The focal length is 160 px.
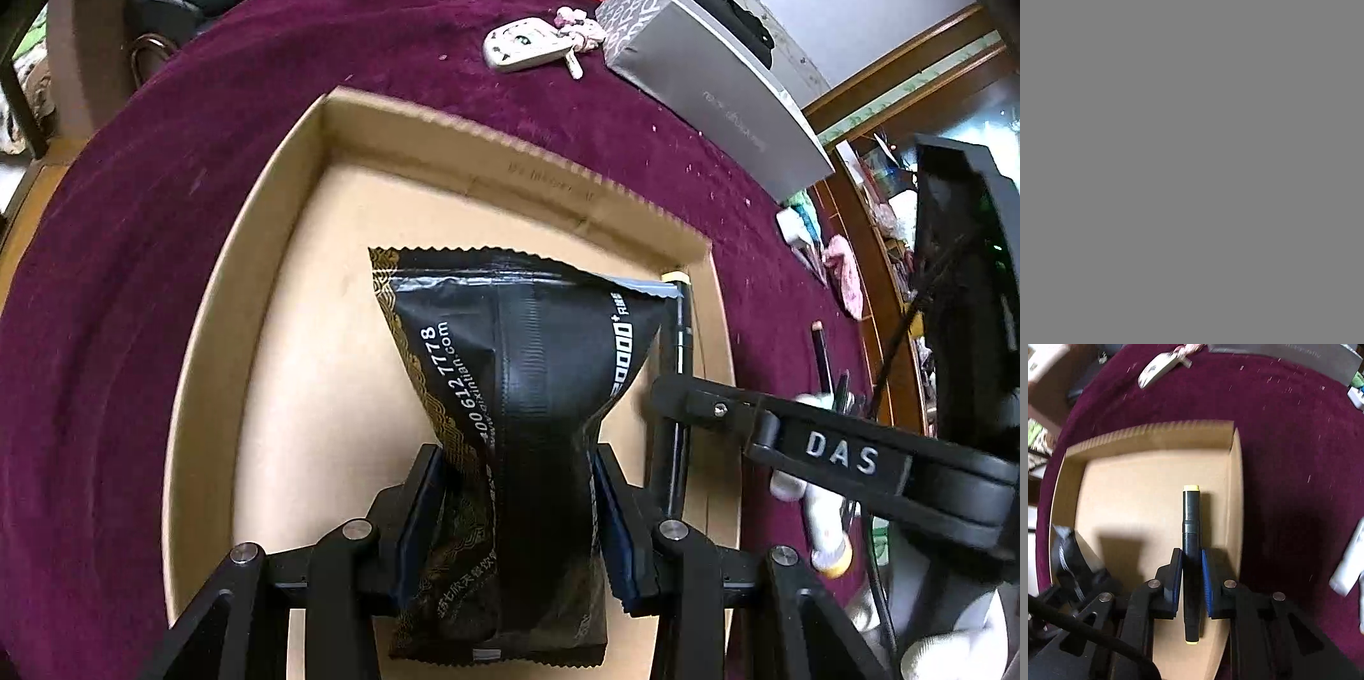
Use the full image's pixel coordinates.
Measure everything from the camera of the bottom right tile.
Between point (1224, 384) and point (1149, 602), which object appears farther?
point (1224, 384)

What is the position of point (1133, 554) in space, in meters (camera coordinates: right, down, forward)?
(-0.066, 0.044, 0.155)

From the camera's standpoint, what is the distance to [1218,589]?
0.083 metres

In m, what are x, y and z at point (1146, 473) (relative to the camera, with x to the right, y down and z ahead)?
(-0.053, -0.042, 0.163)

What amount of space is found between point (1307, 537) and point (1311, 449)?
10.0cm

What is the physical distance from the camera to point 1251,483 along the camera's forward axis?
0.482 feet

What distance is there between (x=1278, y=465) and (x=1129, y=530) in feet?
0.560

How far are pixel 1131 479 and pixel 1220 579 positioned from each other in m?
0.138

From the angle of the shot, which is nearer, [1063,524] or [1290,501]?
[1290,501]

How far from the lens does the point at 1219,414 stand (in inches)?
6.36

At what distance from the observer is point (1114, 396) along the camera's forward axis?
19.7 cm

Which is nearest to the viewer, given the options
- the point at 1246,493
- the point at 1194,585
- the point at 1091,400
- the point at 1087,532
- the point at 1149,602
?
the point at 1149,602

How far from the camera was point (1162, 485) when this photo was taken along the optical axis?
0.158 metres

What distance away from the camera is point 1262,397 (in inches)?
6.09

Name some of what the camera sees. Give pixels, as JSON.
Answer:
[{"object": "shallow brown cardboard tray", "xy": [1157, 439]}]

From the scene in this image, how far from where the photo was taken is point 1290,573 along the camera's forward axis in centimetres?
13.0

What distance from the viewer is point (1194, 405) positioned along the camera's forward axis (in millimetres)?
169

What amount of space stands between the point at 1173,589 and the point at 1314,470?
178mm
